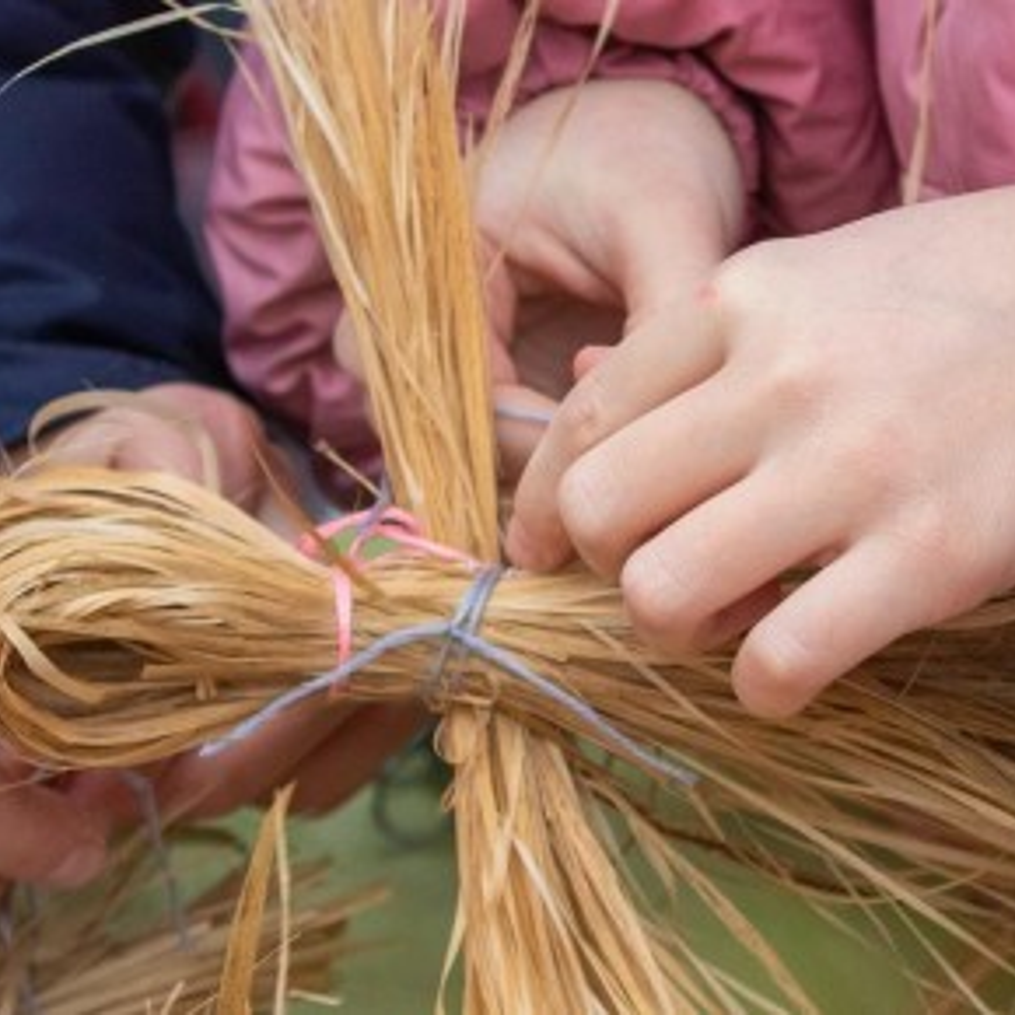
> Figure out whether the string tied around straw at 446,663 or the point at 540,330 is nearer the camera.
the string tied around straw at 446,663
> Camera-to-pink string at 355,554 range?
Around 72.8 cm.
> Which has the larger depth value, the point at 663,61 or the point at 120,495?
I think the point at 663,61.
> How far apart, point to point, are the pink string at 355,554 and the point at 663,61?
About 17.7 cm, straight-line.
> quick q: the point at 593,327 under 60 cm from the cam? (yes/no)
No.
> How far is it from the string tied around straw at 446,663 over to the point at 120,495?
It's about 7.7 cm.
